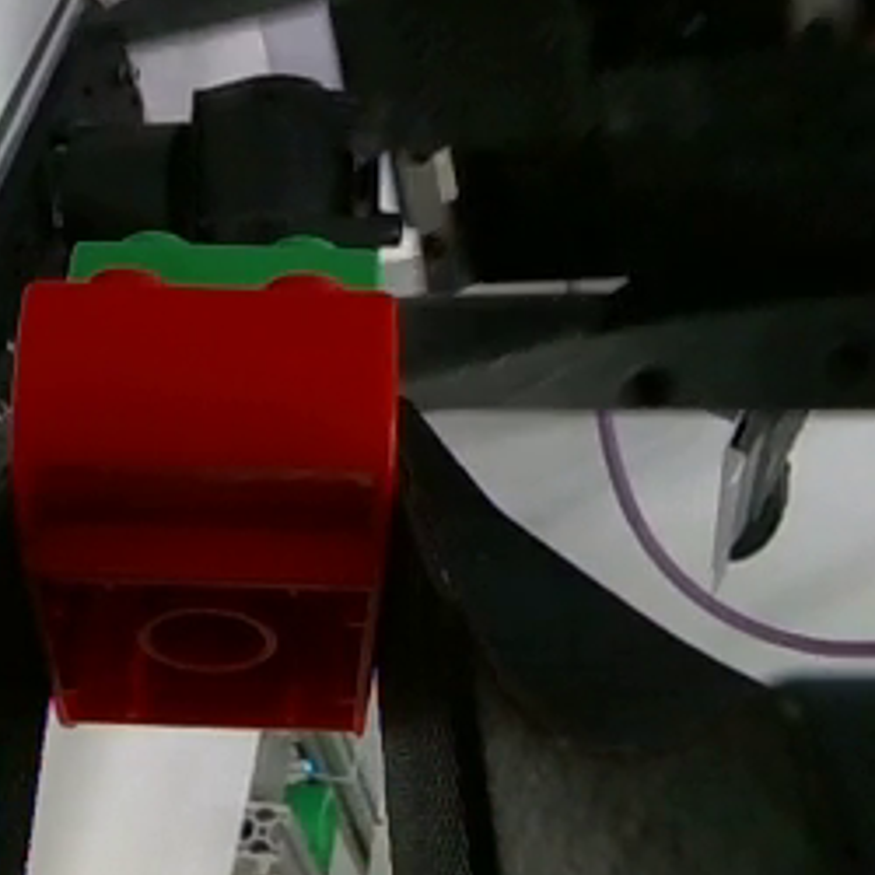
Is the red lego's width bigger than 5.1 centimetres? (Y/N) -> N.
